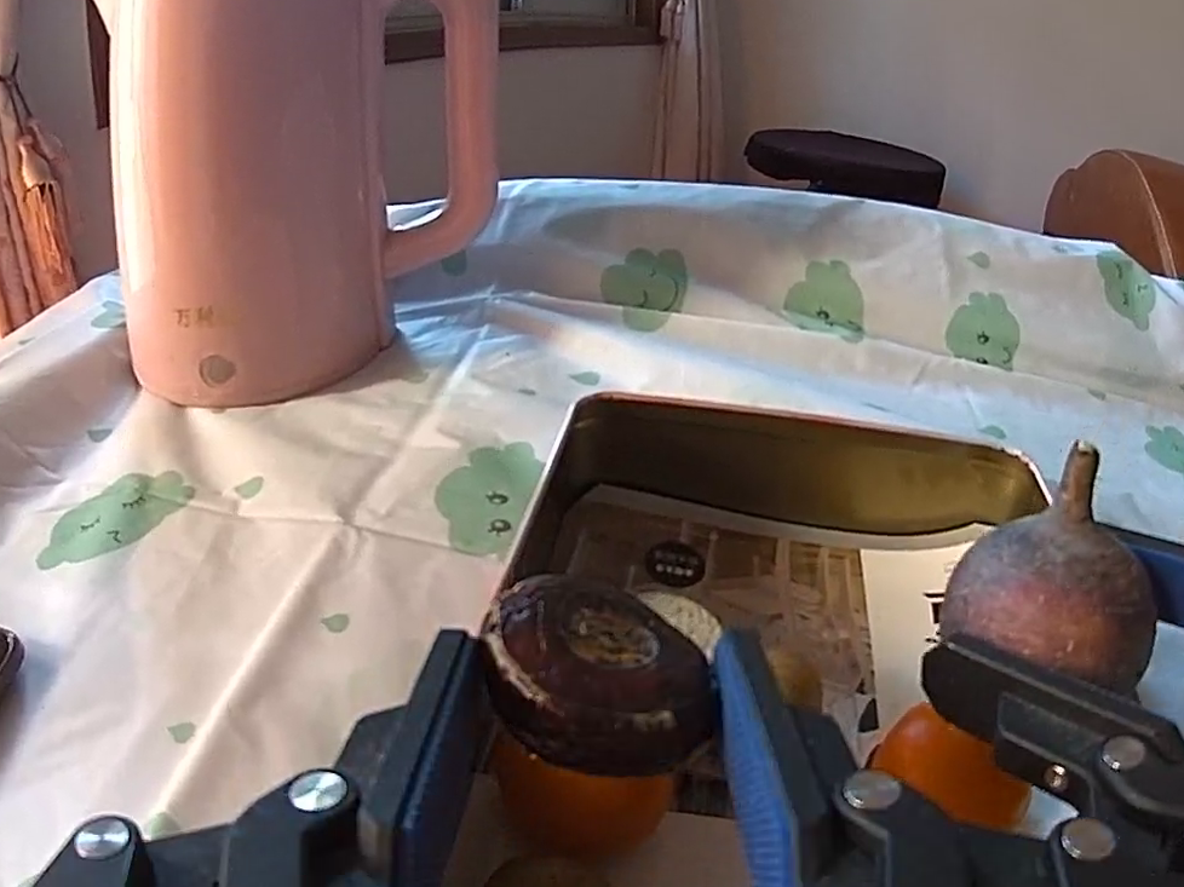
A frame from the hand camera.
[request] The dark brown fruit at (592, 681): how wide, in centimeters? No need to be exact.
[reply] 3 cm
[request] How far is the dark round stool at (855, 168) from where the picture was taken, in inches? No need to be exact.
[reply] 71 in
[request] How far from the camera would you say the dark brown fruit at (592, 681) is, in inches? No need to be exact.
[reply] 4 in
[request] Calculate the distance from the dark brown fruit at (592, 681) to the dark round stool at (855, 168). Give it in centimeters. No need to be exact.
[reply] 201 cm
